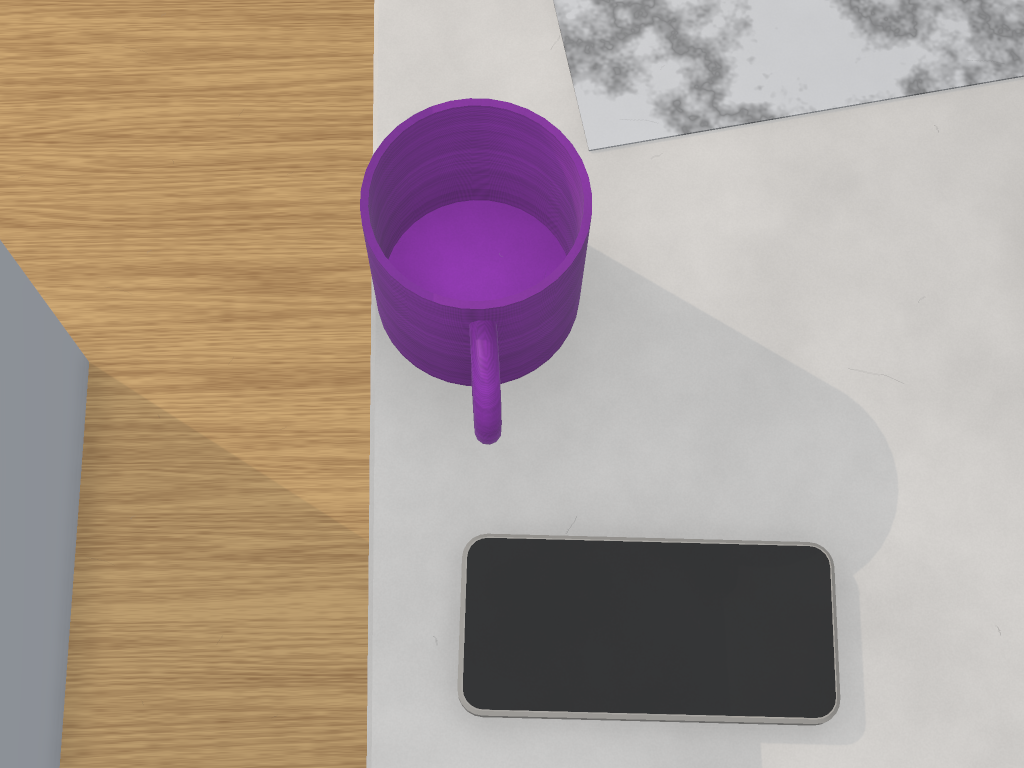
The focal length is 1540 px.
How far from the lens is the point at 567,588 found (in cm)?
58.2

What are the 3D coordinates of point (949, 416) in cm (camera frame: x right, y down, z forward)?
(17.4, 1.3, 61.5)

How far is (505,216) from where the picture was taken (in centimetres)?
63.7

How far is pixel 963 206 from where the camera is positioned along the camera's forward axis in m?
0.645

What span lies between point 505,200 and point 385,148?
0.089 meters

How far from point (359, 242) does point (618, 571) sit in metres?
1.092

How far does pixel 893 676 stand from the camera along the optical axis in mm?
581

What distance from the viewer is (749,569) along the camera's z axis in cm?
58.6

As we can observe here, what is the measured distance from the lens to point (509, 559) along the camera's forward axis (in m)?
0.586

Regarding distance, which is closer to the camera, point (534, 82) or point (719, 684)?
point (719, 684)

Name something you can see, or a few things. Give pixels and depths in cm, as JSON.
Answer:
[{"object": "phone", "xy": [648, 630], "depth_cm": 57.8}]

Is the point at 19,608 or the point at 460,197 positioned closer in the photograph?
the point at 460,197

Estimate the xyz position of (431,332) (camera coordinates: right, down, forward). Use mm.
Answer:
(-30, -19, 570)

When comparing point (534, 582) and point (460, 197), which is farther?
point (460, 197)

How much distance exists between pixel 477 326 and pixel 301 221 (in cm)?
112.5

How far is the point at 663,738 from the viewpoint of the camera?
57.3 cm

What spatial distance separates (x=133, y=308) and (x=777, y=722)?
1167mm

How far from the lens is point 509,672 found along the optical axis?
57.2 centimetres
